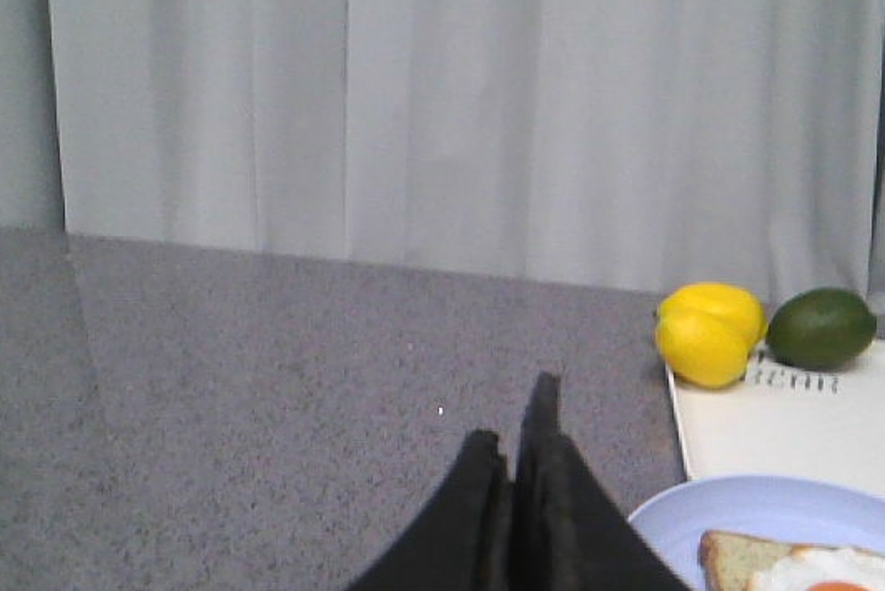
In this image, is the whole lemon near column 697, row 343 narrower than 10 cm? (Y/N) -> Y.
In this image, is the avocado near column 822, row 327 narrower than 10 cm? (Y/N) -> Y.
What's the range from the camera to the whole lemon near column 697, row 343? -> Approximately 61.7 cm.
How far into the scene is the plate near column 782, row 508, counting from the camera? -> Approximately 48.3 cm.
